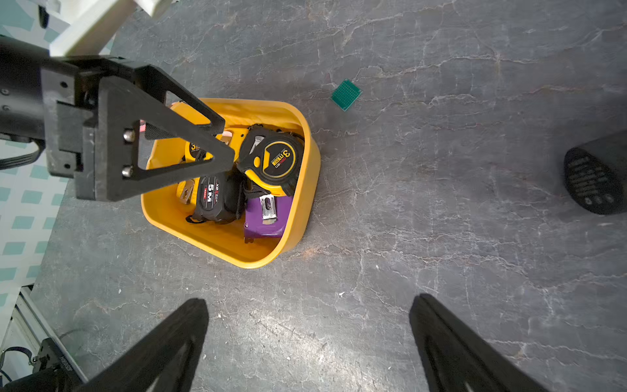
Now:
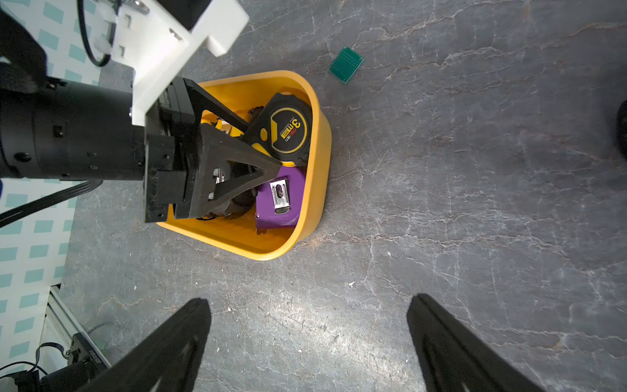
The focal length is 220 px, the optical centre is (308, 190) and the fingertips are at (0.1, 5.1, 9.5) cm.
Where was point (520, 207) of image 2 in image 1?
[489, 231]
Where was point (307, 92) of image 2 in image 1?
[301, 122]
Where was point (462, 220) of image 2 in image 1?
[442, 240]
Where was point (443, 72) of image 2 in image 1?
[430, 110]
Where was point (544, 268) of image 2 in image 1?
[508, 285]
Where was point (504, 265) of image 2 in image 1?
[476, 281]
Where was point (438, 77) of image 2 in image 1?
[425, 114]
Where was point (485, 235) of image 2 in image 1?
[461, 254]
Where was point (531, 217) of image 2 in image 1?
[498, 240]
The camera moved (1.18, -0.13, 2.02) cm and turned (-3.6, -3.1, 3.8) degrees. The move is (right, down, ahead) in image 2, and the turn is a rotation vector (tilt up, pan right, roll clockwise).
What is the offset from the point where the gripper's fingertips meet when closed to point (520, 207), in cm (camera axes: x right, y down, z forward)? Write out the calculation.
Match in image 1: (489, 231)
Lens distortion: small, but non-square pixels can throw off triangulation
Estimated depth ≈ 16.8 cm
Right of the camera = (x - centre x) × depth / focal length = (520 - 308) × 16.8 / 220 = 16.2 cm
Down from the camera = (y - centre y) × depth / focal length = (207 - 190) × 16.8 / 220 = 1.3 cm
Offset = (right, down, depth) - fingertips = (16.2, 1.3, 16.8) - (0.1, 5.1, 9.5) = (16.1, -3.8, 7.3) cm
Would the fingertips close on that exact spot? no
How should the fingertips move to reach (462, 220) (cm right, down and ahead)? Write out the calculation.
Match in image 1: (442, 240)
Lens distortion: small
Without the rotation = (442, 240) rotated by (3.6, 3.1, -3.8) degrees = (460, 218)
Disparity in x = 460 - 462 = -2 px, too small to triangulate
Estimated depth ≈ 18.4 cm
Right of the camera = (x - centre x) × depth / focal length = (462 - 308) × 18.4 / 220 = 12.9 cm
Down from the camera = (y - centre y) × depth / focal length = (220 - 190) × 18.4 / 220 = 2.5 cm
Offset = (right, down, depth) - fingertips = (12.9, 2.5, 18.4) - (0.1, 5.1, 9.5) = (12.8, -2.6, 8.9) cm
Would the fingertips close on that exact spot? no
